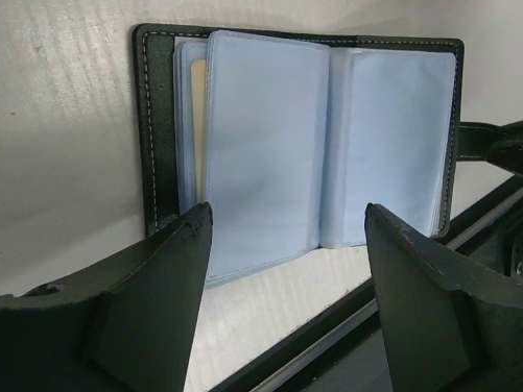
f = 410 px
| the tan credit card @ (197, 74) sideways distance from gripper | Left 30 mm |
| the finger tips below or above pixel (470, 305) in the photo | Above |
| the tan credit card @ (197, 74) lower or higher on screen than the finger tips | Higher |
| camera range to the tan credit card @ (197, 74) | 138 mm |
